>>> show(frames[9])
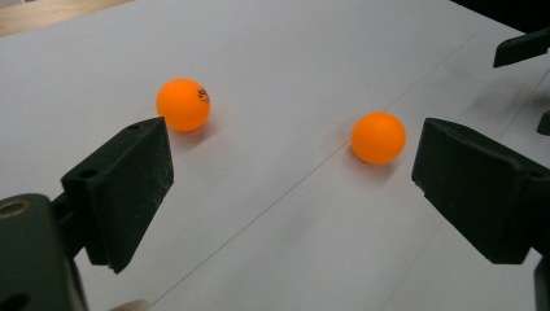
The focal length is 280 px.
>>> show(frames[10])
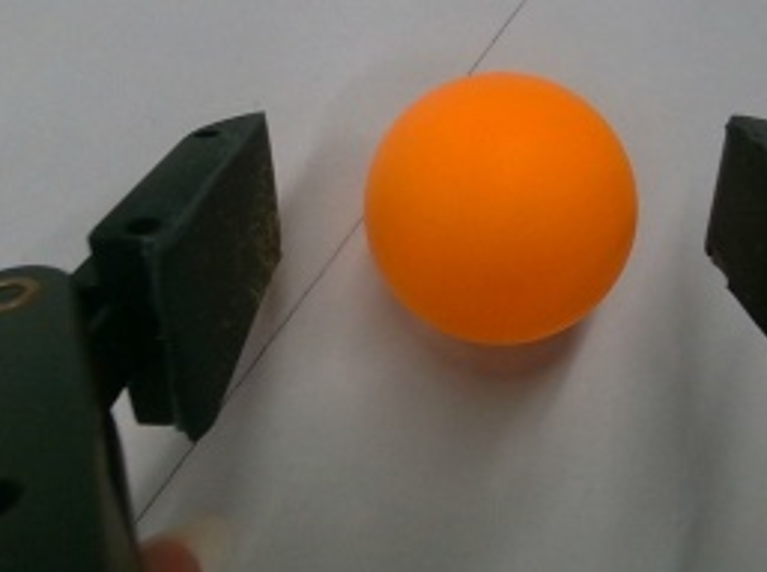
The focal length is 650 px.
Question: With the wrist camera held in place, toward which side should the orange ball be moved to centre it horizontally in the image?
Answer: left

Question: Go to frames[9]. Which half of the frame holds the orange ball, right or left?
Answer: right

